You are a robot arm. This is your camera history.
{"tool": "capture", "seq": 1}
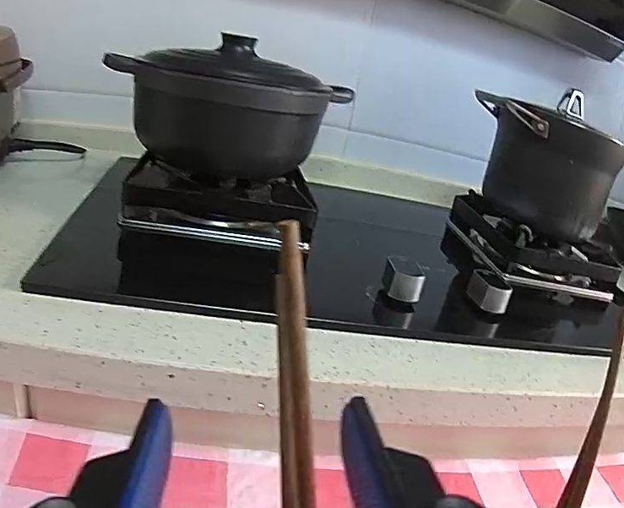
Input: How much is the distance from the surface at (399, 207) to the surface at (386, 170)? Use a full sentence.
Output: Taking depth into account, the surface at (399, 207) and the surface at (386, 170) are 142mm apart.
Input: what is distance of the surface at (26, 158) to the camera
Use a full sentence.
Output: The distance between the lens and the surface at (26, 158) is 727mm.
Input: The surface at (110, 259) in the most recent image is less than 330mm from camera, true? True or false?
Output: False
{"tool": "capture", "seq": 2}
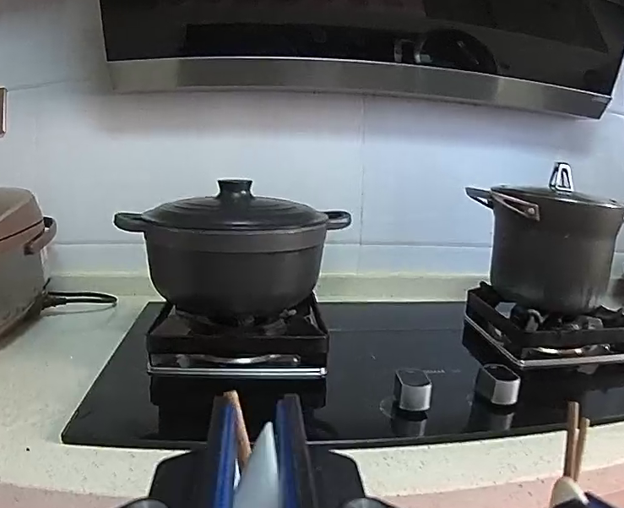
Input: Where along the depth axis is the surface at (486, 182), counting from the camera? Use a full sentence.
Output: The camera is separated from the surface at (486, 182) by 984mm.
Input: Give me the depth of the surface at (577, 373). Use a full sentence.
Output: The camera sees the surface at (577, 373) at a depth of 616mm.
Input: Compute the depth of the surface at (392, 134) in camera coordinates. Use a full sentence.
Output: The camera is separated from the surface at (392, 134) by 946mm.
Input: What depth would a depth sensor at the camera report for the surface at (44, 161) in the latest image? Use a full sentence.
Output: Judging by eye, the surface at (44, 161) in the latest image is 880mm from the camera.
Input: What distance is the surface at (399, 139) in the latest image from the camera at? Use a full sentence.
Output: The surface at (399, 139) in the latest image sits 949mm from the camera.
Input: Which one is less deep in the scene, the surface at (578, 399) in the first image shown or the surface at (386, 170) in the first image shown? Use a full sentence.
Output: Between the surface at (578, 399) in the first image shown and the surface at (386, 170) in the first image shown, the one closer to the camera is the surface at (578, 399) in the first image shown.
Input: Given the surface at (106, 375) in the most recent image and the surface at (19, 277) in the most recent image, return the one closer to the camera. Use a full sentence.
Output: Between the surface at (19, 277) in the most recent image and the surface at (106, 375) in the most recent image, the nearer to the camera turns out to be the surface at (106, 375) in the most recent image.
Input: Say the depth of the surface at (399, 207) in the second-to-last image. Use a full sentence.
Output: Seen from the camera, the surface at (399, 207) in the second-to-last image lies at a depth of 843mm.
